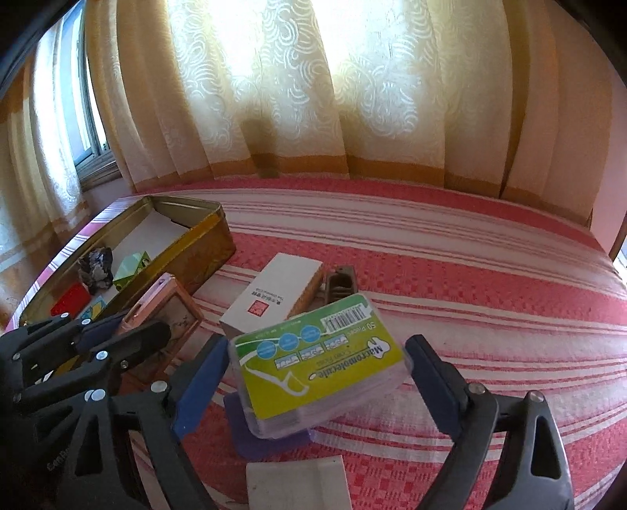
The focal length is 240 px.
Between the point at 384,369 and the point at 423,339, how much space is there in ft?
0.08

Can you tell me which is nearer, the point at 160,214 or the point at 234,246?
the point at 234,246

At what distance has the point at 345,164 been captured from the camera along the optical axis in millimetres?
346

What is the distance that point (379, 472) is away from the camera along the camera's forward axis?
91 mm

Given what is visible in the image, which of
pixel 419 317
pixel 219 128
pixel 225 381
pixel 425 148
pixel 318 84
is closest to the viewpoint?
pixel 225 381

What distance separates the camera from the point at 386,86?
9.41 inches

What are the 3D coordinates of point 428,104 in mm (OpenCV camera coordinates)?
(148, -218, 237)

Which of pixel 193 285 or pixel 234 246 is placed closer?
pixel 193 285

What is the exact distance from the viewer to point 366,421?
0.12 meters

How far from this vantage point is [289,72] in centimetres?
24.4

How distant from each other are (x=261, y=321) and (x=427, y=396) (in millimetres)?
102

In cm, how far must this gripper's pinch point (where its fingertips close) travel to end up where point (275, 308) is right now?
3.6

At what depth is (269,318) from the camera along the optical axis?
14.4cm

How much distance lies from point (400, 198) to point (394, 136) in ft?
0.30

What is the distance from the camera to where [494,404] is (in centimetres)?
5.5

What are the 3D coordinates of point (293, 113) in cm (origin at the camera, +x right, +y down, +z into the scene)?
(-3.3, -22.9, 29.6)

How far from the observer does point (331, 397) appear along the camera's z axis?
0.289 ft

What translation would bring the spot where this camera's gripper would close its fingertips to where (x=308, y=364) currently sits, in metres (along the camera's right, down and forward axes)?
(-0.005, 0.004, -0.031)

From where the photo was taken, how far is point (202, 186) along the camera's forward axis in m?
0.41

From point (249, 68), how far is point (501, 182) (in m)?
0.44

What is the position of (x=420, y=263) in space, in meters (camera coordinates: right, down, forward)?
(0.095, -0.006, 0.207)

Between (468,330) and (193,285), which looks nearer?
(468,330)

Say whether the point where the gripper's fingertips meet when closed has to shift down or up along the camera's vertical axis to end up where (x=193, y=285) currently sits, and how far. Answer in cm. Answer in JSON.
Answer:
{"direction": "up", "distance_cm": 2.3}

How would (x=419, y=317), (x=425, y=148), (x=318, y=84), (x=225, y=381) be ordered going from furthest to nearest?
(x=425, y=148), (x=318, y=84), (x=419, y=317), (x=225, y=381)

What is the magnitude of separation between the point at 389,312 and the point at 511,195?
325 millimetres

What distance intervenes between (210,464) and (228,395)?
0.05m

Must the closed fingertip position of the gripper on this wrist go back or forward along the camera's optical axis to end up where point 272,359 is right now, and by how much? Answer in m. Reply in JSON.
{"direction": "back", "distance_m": 0.029}
